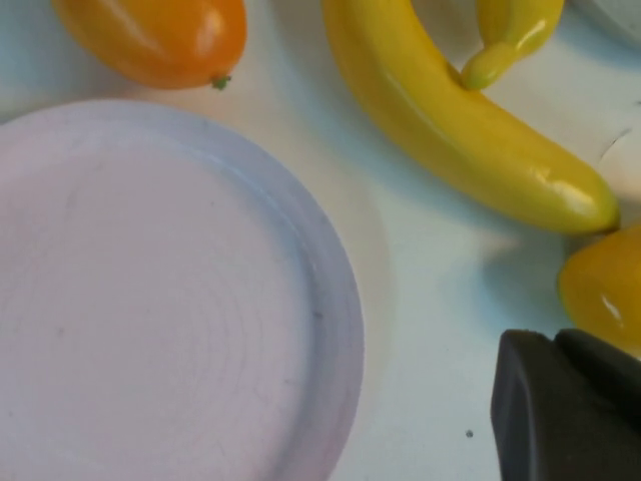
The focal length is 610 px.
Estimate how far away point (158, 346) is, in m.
0.252
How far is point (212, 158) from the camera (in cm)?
25.8
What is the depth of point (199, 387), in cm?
25.4
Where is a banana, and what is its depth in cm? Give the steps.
Pixel: (457, 134)
Endpoints: (422, 164), (484, 97)
Size in pixels = √((484 − 422)² + (164 − 97)²) = 91 px
Actual size ≈ 3.8 cm
Depth = focal length × actual size / size in pixels = 610 × 3.8 / 91 = 25.5 cm
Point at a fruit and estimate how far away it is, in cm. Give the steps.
Pixel: (165, 44)
Endpoints: (82, 44), (244, 44)
Size in pixels = 244 − 82 = 162 px
Actual size ≈ 6.0 cm
Depth = focal length × actual size / size in pixels = 610 × 6.0 / 162 = 22.6 cm
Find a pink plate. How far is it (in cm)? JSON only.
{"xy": [181, 323], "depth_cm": 25.4}
